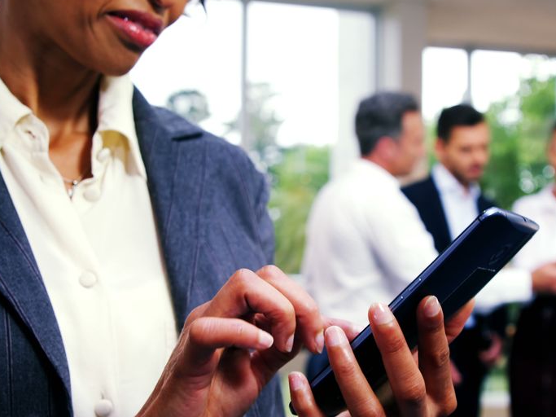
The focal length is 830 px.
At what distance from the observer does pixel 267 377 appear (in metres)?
0.93

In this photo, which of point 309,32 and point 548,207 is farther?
point 309,32

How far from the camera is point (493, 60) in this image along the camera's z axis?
6.88m

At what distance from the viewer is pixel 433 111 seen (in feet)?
20.6

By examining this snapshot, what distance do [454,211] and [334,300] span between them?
0.91 m

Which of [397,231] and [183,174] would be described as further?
[397,231]

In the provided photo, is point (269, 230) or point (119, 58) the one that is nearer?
point (119, 58)

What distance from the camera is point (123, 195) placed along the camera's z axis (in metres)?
1.07

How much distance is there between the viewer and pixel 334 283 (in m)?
2.98

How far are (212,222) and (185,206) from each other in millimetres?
45

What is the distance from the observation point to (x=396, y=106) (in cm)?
329

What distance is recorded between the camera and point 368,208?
9.40ft

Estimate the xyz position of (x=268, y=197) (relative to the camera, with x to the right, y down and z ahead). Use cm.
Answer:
(-1, -2, 120)

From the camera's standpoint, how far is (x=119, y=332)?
3.18ft

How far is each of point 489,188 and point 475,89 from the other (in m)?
0.84

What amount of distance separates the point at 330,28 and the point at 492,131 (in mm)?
1526

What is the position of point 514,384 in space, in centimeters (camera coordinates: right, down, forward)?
(103, 77, 362)

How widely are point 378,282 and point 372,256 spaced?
0.11m

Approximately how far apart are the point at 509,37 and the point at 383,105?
3894mm

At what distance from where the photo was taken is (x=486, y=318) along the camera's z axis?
356 centimetres

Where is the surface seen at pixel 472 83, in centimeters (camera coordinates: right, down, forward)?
(157, -101, 667)

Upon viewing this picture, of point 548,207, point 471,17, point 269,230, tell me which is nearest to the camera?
point 269,230

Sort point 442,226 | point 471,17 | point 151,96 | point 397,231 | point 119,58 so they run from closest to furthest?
point 119,58
point 397,231
point 442,226
point 151,96
point 471,17
